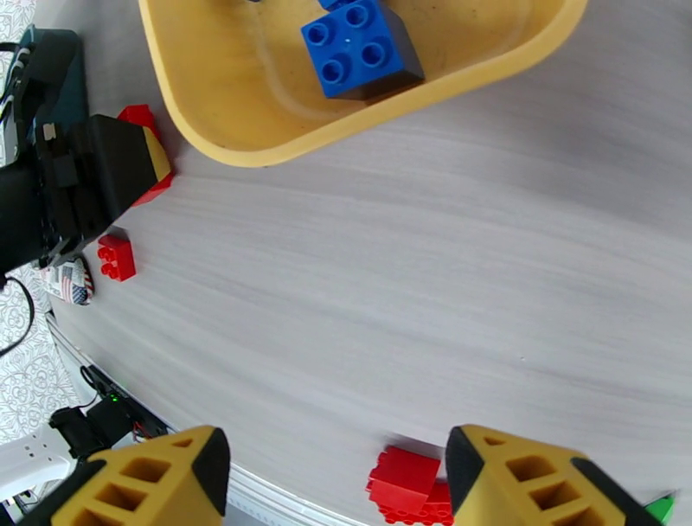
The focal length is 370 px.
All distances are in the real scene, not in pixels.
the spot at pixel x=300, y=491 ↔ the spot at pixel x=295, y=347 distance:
0.186 m.
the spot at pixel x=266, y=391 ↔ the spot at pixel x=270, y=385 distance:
0.009 m.
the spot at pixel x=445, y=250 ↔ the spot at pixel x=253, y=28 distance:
0.150 m.
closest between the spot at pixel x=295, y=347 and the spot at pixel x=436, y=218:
The spot at pixel x=436, y=218.
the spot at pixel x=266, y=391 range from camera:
0.261 m.
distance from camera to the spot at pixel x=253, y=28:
0.154 m.
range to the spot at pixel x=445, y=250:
0.165 m.
